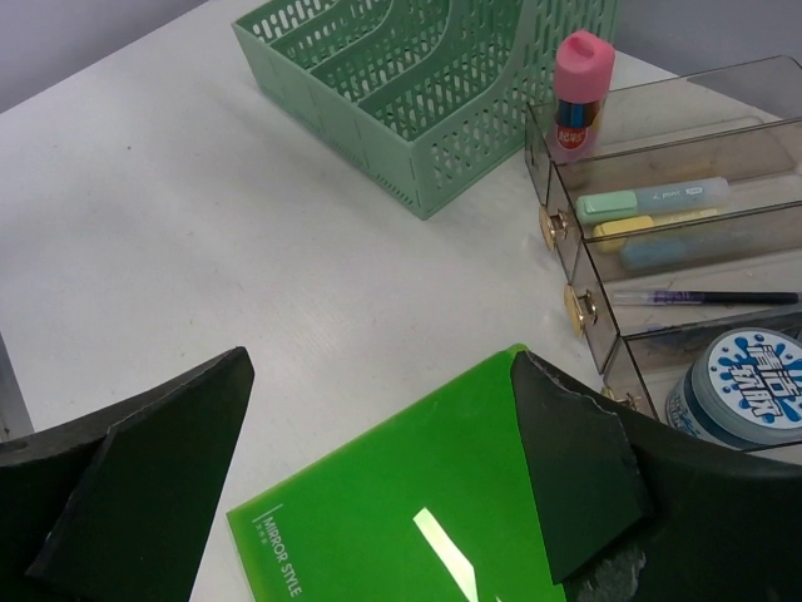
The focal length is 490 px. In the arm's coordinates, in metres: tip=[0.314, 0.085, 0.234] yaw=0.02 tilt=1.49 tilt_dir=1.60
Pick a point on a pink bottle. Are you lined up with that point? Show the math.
Pink bottle: pixel (585, 57)
Where the gripper would land if it went straight down: (436, 514)
Error right in the picture ≈ 0.129 m
Error up in the picture ≈ 0.280 m
Picture right, in the arm's axes = (cos(yaw), sin(yaw)) = (cos(0.02), sin(0.02)) = (1.000, 0.020)
Picture up, in the arm's axes = (-sin(yaw), cos(yaw)) = (-0.020, 1.000)
Move = error right × picture right + error up × picture up = 0.129 × (1.000, 0.020) + 0.280 × (-0.020, 1.000) = (0.123, 0.283) m
Target = tip + move = (0.314, 0.085) + (0.123, 0.283) = (0.437, 0.368) m
Distance to move = √(0.123² + 0.283²) = 0.309 m
Lined up (within 0.02 m)? 0.309 ≥ 0.02, so no
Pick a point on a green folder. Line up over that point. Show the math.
Green folder: pixel (419, 511)
Where the gripper would land if it went straight down: (436, 514)
Error right in the picture ≈ -0.012 m
Error up in the picture ≈ 0.002 m
Picture right, in the arm's axes = (cos(yaw), sin(yaw)) = (cos(0.02), sin(0.02)) = (1.000, 0.020)
Picture up, in the arm's axes = (-sin(yaw), cos(yaw)) = (-0.020, 1.000)
Move = error right × picture right + error up × picture up = -0.012 × (1.000, 0.020) + 0.002 × (-0.020, 1.000) = (-0.012, 0.002) m
Target = tip + move = (0.314, 0.085) + (-0.012, 0.002) = (0.302, 0.087) m
Distance to move = √((-0.012)² + 0.002²) = 0.012 m
Lined up before moving (within 0.02 m)? 0.012 < 0.02, so yes
